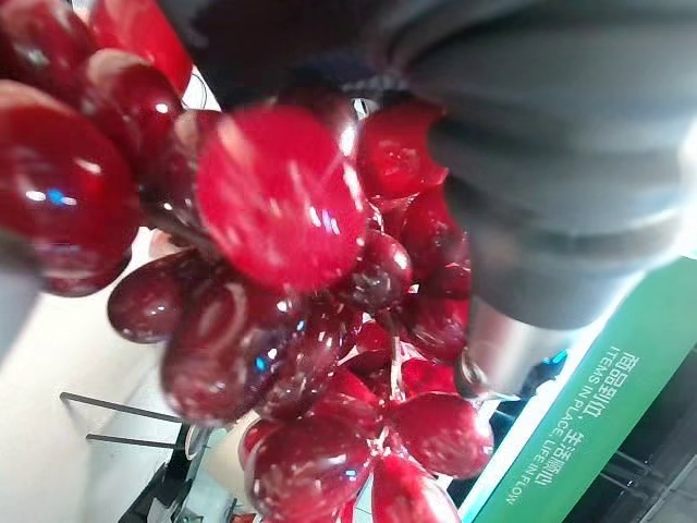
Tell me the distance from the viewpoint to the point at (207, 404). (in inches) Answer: 3.2 in
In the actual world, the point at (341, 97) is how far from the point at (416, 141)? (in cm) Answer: 2.0 cm
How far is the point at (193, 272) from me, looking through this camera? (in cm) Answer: 9.2 cm
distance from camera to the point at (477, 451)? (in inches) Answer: 3.8 in
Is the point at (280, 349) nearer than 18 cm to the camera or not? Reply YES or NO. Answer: YES
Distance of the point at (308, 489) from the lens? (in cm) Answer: 8.4 cm
